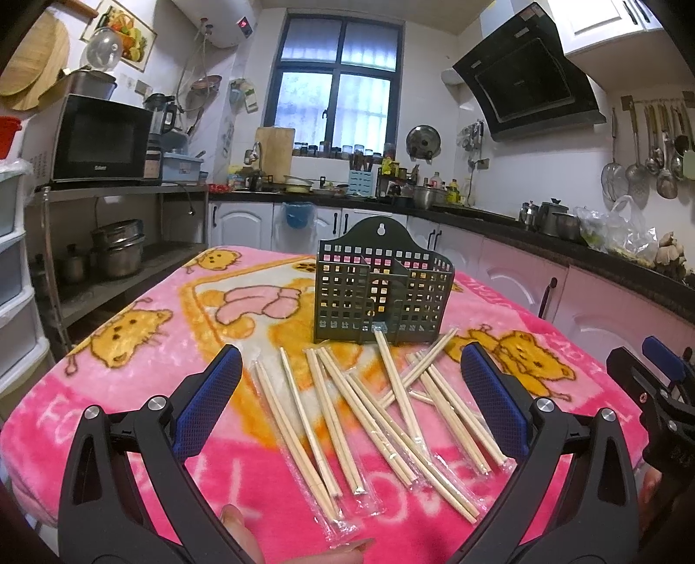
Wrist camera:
The estimated depth of the spot at pixel [290, 306] from the camera is 0.44 meters.
The estimated depth of the spot at pixel [224, 219] from the camera is 1.52 meters.
The estimated depth of the spot at pixel [358, 385] from the camera is 0.26 meters.
The estimated depth of the spot at pixel [359, 431] from the camera is 0.20 meters.
The estimated depth of the spot at pixel [290, 184] from the camera is 1.81 meters.
The estimated depth of the spot at pixel [445, 162] from the camera is 2.04 meters.
Measured from the camera, the spot at pixel [290, 223] is 1.51 meters away.
